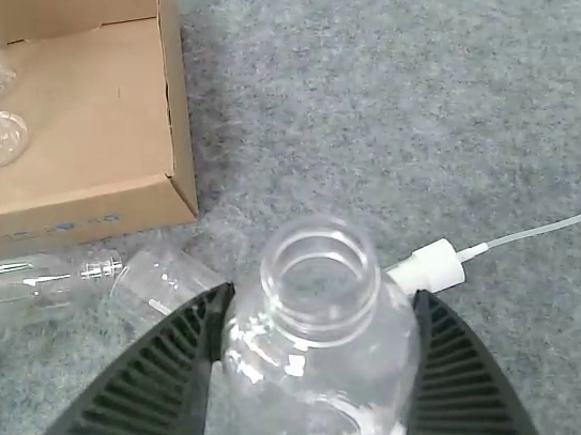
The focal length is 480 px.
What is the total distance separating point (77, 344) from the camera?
25.8 centimetres

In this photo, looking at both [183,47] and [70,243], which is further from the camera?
[183,47]

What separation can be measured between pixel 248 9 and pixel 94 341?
0.825 ft

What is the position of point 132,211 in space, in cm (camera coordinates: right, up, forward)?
(-8.0, 0.3, 24.4)

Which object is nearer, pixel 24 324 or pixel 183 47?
pixel 24 324

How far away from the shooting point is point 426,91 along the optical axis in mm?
316

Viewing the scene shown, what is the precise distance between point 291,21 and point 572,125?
0.198 meters

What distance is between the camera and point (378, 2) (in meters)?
0.351

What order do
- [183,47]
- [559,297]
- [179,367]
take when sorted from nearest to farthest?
[179,367], [559,297], [183,47]

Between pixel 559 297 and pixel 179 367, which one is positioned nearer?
pixel 179 367

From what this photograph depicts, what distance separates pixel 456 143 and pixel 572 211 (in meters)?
0.075

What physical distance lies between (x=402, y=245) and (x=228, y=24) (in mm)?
205

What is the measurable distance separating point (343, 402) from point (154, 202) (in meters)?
0.162

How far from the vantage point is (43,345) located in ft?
0.850

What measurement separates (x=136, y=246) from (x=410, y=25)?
0.238 m

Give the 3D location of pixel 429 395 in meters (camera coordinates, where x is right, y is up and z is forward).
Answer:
(0.026, -0.034, 0.092)

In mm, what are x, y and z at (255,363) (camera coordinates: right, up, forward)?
(-8, -34, 111)

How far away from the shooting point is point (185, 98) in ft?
1.038

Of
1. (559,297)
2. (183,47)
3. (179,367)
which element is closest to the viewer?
(179,367)

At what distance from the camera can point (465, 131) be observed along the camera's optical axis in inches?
11.87

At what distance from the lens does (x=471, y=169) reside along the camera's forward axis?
29.0 cm

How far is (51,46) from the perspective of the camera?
1.120ft

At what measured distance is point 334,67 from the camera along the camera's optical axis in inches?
12.95
